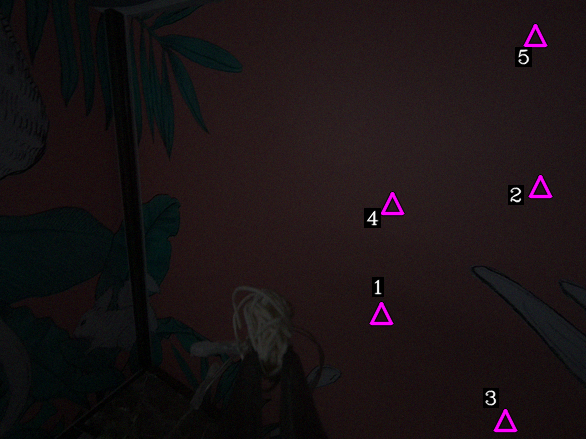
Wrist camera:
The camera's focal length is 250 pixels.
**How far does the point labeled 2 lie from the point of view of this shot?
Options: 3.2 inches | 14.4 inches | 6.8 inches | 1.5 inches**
14.4 inches

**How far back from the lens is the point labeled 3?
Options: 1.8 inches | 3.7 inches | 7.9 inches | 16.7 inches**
16.7 inches

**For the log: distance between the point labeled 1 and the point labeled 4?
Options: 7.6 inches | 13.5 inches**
7.6 inches

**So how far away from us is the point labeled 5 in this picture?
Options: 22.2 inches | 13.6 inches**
13.6 inches

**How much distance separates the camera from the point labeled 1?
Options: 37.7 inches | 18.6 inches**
18.6 inches

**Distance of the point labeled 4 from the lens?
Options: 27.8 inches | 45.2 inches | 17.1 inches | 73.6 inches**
17.1 inches

